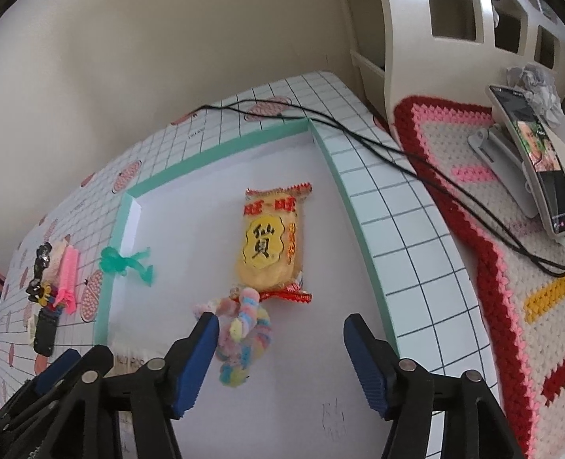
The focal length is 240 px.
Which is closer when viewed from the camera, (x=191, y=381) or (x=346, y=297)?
(x=191, y=381)

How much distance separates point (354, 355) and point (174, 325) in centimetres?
14.2

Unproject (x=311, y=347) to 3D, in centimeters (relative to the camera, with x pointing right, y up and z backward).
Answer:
(1.8, -7.2, -13.7)

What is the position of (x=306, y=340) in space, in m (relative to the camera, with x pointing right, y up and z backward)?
(0.015, -0.069, -0.140)

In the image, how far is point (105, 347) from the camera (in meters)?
0.12

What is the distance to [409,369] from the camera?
0.212 ft

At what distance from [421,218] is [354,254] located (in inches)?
2.50

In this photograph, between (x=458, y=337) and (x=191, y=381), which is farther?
(x=458, y=337)

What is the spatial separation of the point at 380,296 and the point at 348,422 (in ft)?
0.26

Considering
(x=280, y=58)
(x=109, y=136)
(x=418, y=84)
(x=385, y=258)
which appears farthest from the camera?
(x=109, y=136)

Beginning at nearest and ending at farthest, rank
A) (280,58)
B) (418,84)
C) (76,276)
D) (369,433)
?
1. (369,433)
2. (418,84)
3. (76,276)
4. (280,58)

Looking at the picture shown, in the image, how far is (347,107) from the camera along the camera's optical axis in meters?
0.27

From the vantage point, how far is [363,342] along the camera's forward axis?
0.08 meters

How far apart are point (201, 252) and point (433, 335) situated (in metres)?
0.19

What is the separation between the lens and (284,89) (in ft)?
1.11

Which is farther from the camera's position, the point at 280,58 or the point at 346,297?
the point at 280,58

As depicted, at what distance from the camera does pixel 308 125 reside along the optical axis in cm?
22.4

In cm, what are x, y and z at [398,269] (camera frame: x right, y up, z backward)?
(7.9, -2.6, -15.1)

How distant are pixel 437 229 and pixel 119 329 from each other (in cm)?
28.9

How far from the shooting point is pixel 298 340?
141 mm

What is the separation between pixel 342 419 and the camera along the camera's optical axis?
4.20 inches

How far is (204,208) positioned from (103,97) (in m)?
0.44

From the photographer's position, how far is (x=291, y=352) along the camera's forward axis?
0.14 meters
